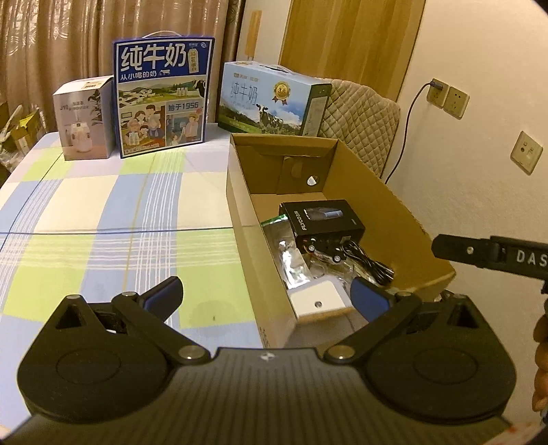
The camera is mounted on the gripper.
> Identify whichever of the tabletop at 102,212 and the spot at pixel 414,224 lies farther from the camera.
It's the tabletop at 102,212.
